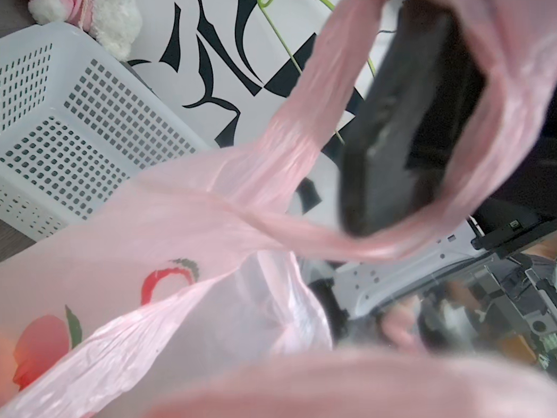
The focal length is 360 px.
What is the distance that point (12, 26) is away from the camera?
51.5 centimetres

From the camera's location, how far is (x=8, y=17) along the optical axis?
518mm

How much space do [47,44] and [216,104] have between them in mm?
402

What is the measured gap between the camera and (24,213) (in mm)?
325

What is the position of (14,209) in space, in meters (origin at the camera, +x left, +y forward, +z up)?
(0.257, 0.327, -0.001)

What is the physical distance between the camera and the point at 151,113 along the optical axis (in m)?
0.52

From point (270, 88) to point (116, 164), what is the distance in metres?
0.36

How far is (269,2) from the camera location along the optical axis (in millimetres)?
687

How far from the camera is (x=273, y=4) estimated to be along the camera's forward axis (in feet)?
2.25

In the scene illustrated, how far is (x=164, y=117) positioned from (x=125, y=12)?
0.848ft

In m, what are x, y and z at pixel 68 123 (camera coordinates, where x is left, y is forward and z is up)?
(0.298, 0.492, 0.112)

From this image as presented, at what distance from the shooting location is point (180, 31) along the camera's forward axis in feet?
2.42

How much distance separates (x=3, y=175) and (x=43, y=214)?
4.3 cm

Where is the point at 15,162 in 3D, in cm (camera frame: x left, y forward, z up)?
(30.8, 39.8, 5.1)

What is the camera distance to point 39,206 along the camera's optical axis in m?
0.29

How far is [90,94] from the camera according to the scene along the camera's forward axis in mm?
492

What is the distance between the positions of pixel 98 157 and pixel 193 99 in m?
0.34

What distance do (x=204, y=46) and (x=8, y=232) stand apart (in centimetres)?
52.6
